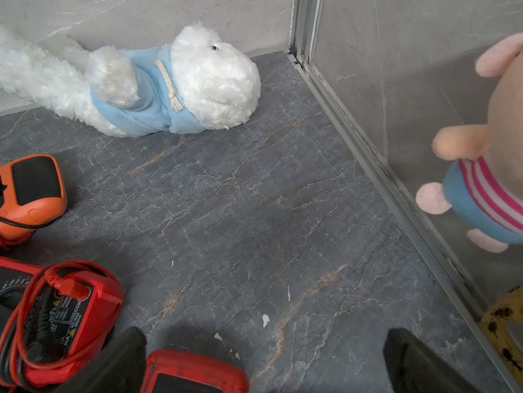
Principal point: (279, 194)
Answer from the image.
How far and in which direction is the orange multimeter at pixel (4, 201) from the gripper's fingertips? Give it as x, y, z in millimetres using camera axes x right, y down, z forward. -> (-265, -45, 153)
